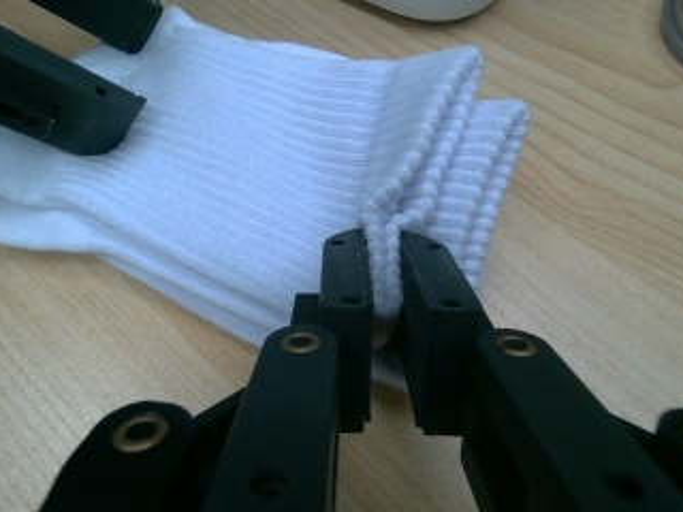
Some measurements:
Where along the depth axis is the spot at (33, 363), counting from the camera?
roughly 11.4 centimeters
please estimate depth for the spot at (101, 137)
roughly 11.9 centimeters
distance from camera to the spot at (491, 114)?
roughly 12.2 centimeters
Which of these is closer to the viewer: the spot at (425, 171) or the spot at (654, 163)?
the spot at (425, 171)
how far is it the spot at (107, 370) to the spot at (425, 171)
roughly 9.1 centimeters
